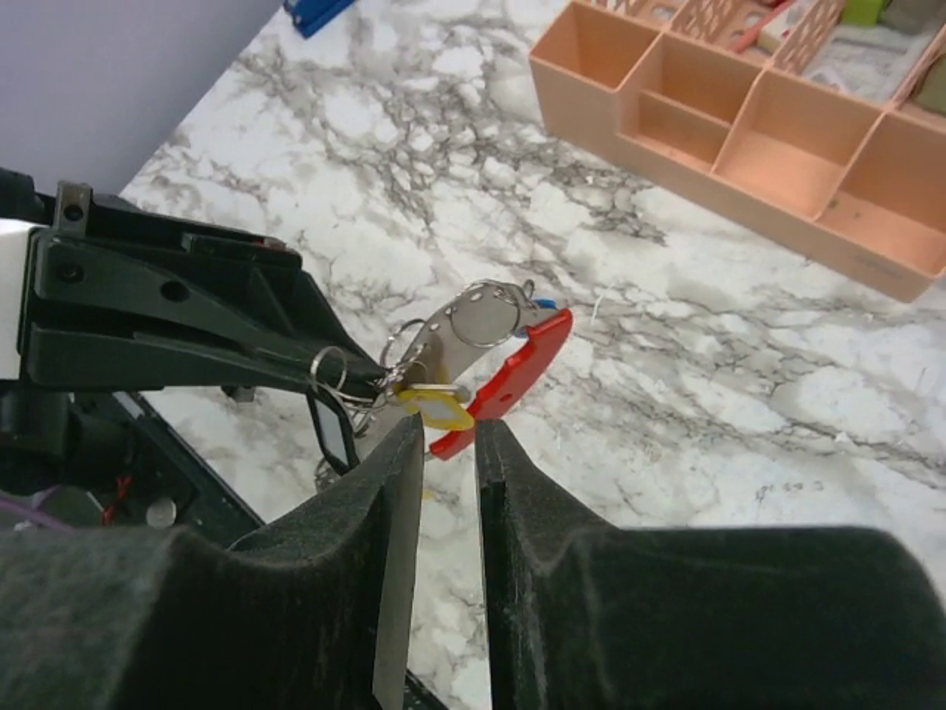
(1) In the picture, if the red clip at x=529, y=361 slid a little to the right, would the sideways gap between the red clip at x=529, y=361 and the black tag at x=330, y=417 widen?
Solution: yes
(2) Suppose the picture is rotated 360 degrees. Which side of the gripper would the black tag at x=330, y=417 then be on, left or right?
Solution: left
